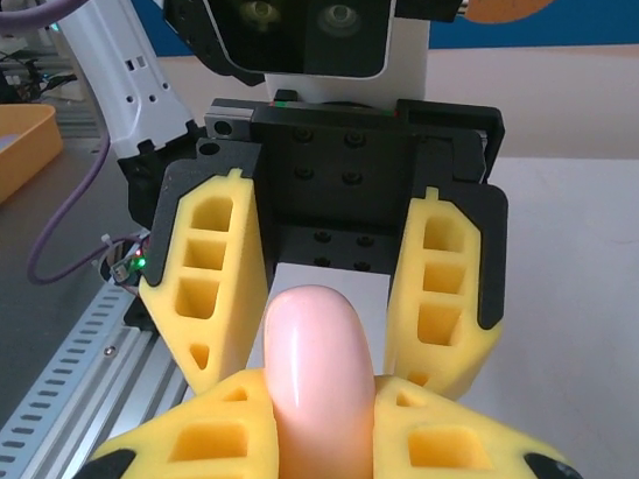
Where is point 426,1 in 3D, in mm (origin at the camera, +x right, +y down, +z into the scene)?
(26, -58, 110)

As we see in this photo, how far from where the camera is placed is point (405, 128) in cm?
13.6

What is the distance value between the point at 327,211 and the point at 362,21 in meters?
0.066

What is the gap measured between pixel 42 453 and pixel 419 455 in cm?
37.3

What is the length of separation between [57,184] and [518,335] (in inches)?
24.42

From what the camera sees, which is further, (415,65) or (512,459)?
(415,65)

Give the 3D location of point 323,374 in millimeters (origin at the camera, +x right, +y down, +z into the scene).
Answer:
(1, 22, 76)

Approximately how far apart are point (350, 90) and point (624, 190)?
0.544 m

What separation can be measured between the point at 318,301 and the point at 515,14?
0.631m

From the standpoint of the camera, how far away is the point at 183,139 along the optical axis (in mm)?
394

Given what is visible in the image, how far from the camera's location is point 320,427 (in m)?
0.072

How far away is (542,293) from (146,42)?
1.346 ft

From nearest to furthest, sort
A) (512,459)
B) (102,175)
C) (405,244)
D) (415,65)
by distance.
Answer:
(512,459), (405,244), (415,65), (102,175)

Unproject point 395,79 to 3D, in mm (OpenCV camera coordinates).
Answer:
(24, -50, 143)

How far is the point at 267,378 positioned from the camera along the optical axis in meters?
0.082

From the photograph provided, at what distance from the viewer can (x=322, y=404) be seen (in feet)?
0.241

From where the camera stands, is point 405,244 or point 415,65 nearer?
point 405,244

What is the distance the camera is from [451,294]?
0.390 feet

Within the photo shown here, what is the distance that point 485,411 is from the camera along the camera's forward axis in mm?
342

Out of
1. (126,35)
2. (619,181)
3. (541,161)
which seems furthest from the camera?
(541,161)

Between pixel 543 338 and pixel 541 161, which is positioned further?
pixel 541 161

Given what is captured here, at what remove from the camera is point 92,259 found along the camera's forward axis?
513 millimetres

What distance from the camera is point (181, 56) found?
0.669 metres
